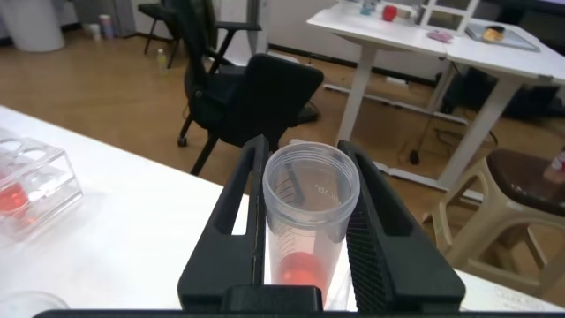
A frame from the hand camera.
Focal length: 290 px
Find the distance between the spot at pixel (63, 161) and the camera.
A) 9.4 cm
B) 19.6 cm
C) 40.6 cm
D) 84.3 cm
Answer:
C)
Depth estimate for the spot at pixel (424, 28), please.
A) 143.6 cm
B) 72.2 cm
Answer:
A)
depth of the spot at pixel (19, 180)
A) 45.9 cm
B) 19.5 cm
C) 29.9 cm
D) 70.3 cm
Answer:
C)
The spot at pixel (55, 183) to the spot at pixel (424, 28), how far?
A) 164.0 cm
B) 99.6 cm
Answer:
A)
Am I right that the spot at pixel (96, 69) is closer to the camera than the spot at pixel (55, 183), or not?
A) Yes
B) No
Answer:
B)
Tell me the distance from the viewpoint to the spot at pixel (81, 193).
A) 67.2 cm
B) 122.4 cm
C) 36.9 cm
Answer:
C)
